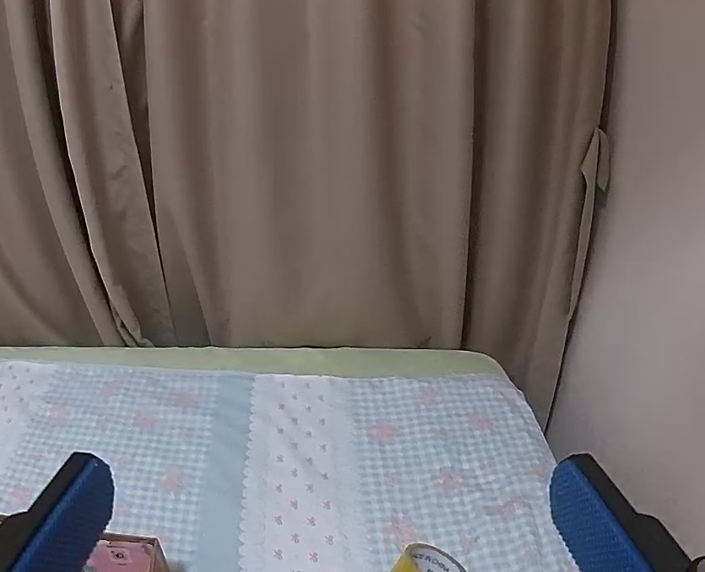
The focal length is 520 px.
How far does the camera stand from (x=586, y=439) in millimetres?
878

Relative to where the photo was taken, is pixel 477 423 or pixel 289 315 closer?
pixel 477 423

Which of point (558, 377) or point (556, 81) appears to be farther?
point (558, 377)

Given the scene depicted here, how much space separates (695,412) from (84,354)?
104.7 cm

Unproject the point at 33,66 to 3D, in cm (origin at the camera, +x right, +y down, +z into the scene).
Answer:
(-55.4, -39.6, 72.2)

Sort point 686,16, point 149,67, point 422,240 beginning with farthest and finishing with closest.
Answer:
1. point 422,240
2. point 149,67
3. point 686,16

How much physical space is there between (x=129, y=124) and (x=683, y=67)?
0.917 m

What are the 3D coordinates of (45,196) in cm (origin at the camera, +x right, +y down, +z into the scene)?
(-59.0, -17.9, 86.2)

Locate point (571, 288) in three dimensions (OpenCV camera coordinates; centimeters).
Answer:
(42.5, 0.1, 94.2)

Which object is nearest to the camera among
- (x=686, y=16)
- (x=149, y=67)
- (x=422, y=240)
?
(x=686, y=16)

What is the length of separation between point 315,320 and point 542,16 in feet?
2.310

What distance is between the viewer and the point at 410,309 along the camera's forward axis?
1001mm

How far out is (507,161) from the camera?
0.888 m

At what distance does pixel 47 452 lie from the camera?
677mm

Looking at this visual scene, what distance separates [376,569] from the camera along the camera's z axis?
563 mm

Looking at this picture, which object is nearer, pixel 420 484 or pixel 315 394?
pixel 420 484

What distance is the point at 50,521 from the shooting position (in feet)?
0.253

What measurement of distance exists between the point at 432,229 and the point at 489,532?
0.538 metres

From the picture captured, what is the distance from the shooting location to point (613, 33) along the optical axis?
78.3cm

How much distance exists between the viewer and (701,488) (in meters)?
0.550

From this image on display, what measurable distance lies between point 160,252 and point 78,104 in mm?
339

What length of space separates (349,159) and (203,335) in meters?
0.486

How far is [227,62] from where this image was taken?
78.1 cm
